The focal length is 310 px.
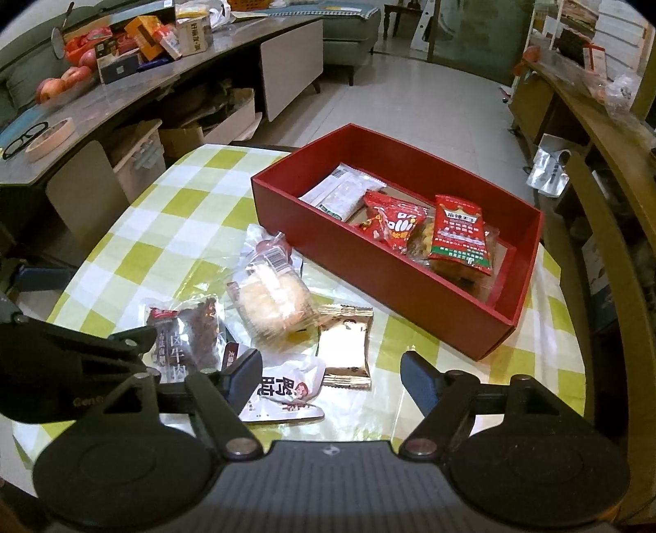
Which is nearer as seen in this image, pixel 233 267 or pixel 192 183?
pixel 233 267

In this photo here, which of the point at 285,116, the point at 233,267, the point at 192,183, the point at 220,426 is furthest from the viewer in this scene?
the point at 285,116

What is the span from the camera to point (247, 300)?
25.2 centimetres

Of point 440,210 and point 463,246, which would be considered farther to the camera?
point 440,210

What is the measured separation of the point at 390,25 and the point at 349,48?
2.130 m

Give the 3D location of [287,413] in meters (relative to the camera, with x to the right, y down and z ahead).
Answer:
(-0.034, 0.102, 0.229)

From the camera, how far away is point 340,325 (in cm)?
27.5

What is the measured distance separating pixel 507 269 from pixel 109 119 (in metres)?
0.581

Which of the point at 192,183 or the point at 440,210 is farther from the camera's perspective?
the point at 192,183

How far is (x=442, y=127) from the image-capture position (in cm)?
106.6

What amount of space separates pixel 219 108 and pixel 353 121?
0.570 metres

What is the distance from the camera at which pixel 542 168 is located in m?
0.666

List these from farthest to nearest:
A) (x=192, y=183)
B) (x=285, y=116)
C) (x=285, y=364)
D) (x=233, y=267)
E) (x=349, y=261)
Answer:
1. (x=285, y=116)
2. (x=192, y=183)
3. (x=233, y=267)
4. (x=349, y=261)
5. (x=285, y=364)

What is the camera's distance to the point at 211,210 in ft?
1.223

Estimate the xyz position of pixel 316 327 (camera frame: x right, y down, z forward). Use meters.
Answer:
(-0.013, 0.039, 0.283)

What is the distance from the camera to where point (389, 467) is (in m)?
0.050

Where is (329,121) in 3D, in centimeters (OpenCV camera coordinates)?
(-0.2, -62.4, 104.5)

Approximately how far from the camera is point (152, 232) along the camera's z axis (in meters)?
0.354

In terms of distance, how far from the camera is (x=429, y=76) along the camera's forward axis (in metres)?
1.509

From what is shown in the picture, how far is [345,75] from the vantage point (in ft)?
4.461

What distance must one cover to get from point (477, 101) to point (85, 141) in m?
1.757

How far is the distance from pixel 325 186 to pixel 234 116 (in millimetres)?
512

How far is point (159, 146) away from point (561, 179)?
967 mm
